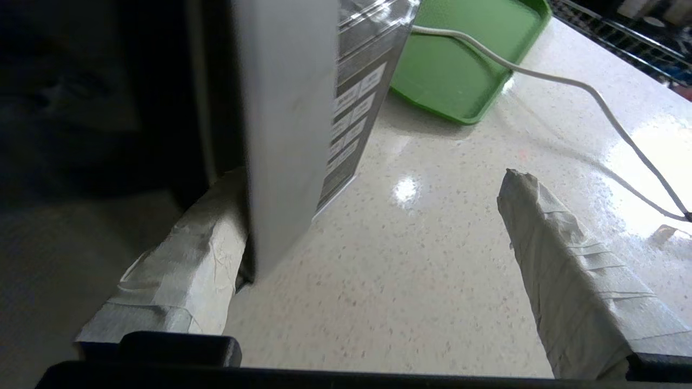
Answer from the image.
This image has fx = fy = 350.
**Question:** What's the camera depth reading for the green tray at x=465, y=59? Roughly is fine. Write numbers in words.
**Answer:** Forty-three centimetres.

**Question:** Give me the direct distance from the green tray at x=465, y=59 to the spot at pixel x=328, y=235. Roughly is fine. Write numbers in words.
**Answer:** Thirty-one centimetres.

**Question:** Please give distance of the spot at pixel x=486, y=107 from the spot at pixel x=270, y=325. Roughly is fine. Write numbers in words.
**Answer:** Thirty-one centimetres.

**Question:** Is the spot at pixel x=270, y=325 nearer the camera than the spot at pixel x=383, y=250, or is it the reverse?
**Answer:** The spot at pixel x=270, y=325.

**Question:** Tell me if the spot at pixel x=328, y=235 is beyond 40 centimetres from the camera.
**Answer:** Nope.

